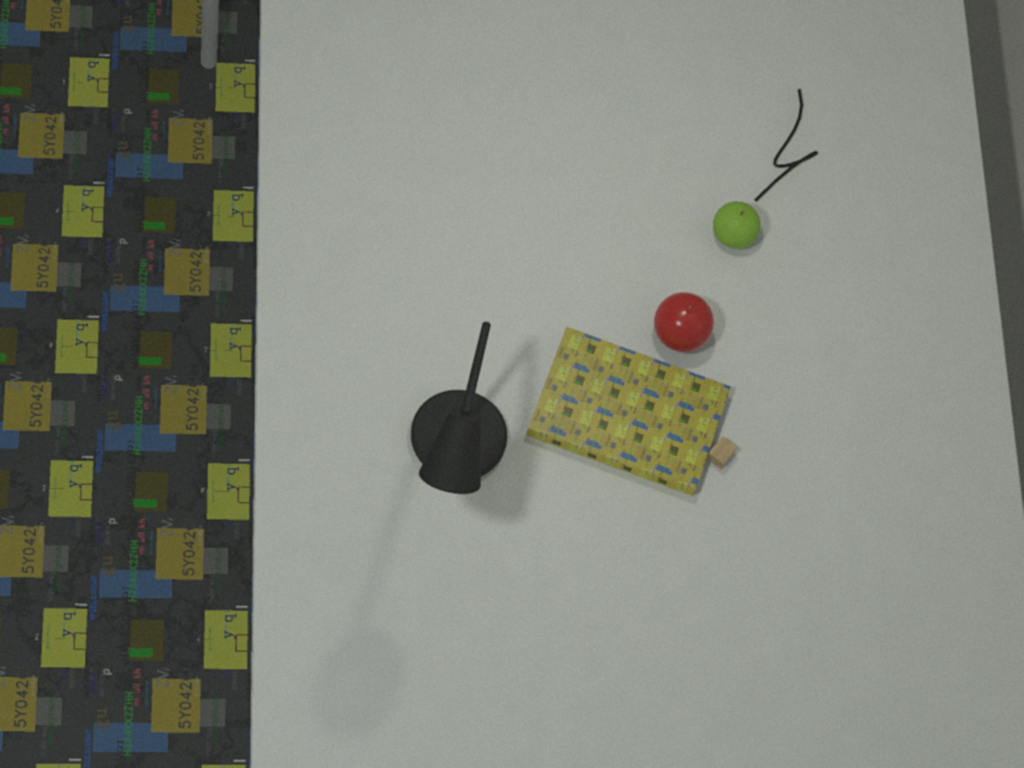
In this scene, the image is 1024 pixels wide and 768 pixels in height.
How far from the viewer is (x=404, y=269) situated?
3.627 m

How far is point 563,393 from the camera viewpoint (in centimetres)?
355.1

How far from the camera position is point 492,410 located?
3535mm

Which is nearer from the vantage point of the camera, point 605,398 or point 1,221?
point 605,398

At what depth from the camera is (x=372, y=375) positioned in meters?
3.555

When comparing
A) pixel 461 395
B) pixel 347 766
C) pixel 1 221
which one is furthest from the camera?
pixel 1 221

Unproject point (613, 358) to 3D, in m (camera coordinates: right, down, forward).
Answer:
(0.139, -0.035, 3.582)

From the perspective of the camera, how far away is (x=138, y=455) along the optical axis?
433.1 centimetres

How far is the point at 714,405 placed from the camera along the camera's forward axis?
11.714ft

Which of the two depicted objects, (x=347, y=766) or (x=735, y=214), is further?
(x=735, y=214)

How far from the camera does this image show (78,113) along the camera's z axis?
4582 millimetres

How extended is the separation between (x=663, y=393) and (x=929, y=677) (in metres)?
0.522

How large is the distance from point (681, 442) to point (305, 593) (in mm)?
551

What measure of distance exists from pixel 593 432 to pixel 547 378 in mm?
99

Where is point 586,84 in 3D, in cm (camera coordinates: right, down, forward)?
(10.8, -43.4, 378.6)

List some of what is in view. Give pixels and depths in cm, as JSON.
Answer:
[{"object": "block", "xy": [721, 452], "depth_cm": 354.7}]

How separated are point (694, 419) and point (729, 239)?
0.277 metres

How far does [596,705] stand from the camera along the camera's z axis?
3.398 m
